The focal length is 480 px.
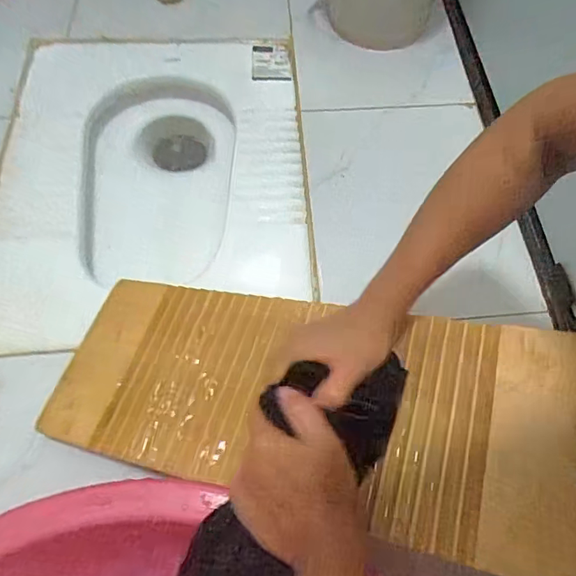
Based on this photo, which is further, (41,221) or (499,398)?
(41,221)

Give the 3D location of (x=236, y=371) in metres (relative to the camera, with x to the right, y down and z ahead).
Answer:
(-0.051, 0.087, 0.512)

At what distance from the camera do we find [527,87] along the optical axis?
3.934ft

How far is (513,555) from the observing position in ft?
1.139

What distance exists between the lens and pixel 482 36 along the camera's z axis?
3.409ft

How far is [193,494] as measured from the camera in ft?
1.367

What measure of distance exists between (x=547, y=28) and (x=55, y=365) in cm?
120.0

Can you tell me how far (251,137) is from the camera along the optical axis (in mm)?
784

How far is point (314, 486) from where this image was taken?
326 millimetres

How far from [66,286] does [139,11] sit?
0.812 metres

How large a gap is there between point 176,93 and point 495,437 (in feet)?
2.525

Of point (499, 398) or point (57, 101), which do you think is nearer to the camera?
point (499, 398)

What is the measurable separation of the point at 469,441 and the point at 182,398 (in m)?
0.292

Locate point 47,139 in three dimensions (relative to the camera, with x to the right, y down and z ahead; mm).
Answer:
(-387, -243, 814)

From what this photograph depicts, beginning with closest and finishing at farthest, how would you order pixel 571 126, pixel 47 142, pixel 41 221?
pixel 571 126
pixel 41 221
pixel 47 142

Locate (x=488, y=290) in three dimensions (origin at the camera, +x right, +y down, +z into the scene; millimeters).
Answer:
(274, 3, 630)

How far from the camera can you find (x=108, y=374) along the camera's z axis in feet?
1.861

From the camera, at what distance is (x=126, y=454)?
1.712 ft

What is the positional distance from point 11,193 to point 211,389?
1.547ft

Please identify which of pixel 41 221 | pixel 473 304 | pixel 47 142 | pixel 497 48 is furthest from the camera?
pixel 497 48

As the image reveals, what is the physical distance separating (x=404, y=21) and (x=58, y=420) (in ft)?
3.128

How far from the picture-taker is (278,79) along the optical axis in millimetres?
855
